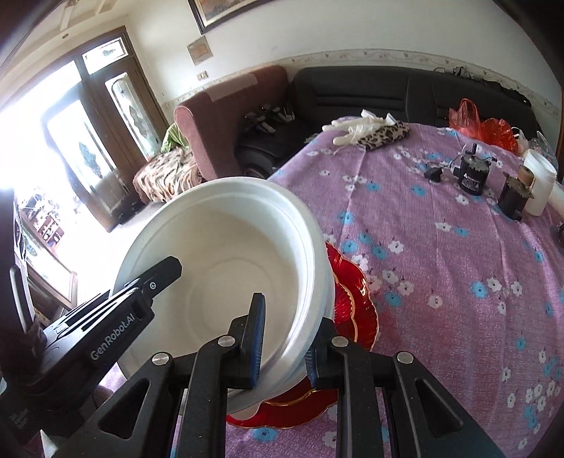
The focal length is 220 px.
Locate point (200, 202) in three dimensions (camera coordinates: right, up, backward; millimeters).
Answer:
(-60, 31, -158)

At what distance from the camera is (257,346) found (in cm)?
7.9

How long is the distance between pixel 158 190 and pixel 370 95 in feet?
6.557

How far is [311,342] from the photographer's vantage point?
0.253ft

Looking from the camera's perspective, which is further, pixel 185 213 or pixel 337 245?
pixel 337 245

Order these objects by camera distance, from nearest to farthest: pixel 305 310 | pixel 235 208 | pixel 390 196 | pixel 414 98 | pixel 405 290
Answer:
pixel 305 310 → pixel 235 208 → pixel 405 290 → pixel 390 196 → pixel 414 98

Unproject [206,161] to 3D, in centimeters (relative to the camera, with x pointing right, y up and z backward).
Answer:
(-45.1, 50.1, -122.3)

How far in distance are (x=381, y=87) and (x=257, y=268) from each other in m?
1.435

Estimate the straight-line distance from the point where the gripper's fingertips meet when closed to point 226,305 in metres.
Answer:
0.056

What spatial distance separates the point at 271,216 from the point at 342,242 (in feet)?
0.535

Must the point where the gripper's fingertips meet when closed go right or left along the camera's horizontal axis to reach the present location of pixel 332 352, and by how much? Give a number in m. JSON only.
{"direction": "right", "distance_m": 0.019}

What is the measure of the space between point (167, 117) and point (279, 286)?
11.281 feet

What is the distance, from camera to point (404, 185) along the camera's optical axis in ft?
1.050

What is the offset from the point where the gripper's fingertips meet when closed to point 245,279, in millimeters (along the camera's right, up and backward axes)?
(-27, 8, -38)

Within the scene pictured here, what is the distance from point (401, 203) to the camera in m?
0.298

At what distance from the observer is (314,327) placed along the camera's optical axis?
79 mm

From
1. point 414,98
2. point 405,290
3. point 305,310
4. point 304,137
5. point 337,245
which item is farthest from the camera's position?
point 304,137

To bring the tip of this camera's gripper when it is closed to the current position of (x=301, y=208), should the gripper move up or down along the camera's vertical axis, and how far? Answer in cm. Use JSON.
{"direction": "up", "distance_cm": 5.5}

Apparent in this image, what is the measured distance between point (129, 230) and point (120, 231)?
0.253 metres

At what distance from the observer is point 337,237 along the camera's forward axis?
0.285m

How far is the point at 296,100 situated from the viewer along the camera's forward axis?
132.8cm

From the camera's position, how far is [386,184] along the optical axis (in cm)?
33.4

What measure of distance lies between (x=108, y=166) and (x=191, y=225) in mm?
3075

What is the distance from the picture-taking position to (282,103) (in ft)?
4.491

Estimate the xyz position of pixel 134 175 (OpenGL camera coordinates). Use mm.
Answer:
(-1974, 913, -2374)

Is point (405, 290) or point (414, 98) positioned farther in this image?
point (414, 98)
